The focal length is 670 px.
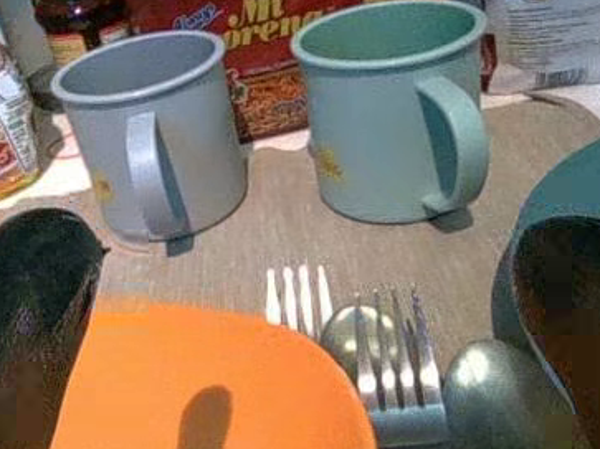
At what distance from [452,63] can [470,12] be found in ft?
0.147

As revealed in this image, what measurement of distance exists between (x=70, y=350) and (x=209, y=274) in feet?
0.690

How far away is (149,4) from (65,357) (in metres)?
0.309

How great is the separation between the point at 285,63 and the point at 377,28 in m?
0.073

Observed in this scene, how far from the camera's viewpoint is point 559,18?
36.4 cm

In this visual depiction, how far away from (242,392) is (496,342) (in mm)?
86

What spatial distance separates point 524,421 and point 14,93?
12.60 inches

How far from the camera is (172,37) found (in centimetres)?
33.7

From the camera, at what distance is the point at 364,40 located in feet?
1.052

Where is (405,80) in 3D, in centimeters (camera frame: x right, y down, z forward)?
(4.1, -5.6, 26.1)

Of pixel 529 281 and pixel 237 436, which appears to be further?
pixel 237 436

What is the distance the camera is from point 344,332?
0.233 m

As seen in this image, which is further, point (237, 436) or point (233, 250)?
point (233, 250)

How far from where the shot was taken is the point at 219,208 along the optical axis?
32.3 cm

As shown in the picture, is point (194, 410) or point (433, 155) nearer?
point (194, 410)

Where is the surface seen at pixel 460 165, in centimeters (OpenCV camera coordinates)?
(5.9, -2.2, 24.9)

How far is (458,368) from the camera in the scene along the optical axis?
21.7 cm

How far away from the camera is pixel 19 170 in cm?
38.7

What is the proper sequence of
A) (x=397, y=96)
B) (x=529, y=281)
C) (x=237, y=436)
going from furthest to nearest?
(x=397, y=96) → (x=237, y=436) → (x=529, y=281)

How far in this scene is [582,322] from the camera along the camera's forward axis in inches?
3.47

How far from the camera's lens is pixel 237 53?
0.370 m

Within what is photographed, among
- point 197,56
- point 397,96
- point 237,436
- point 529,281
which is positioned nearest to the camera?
point 529,281

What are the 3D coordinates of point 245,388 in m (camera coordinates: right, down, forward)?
(-0.017, 0.049, 0.202)
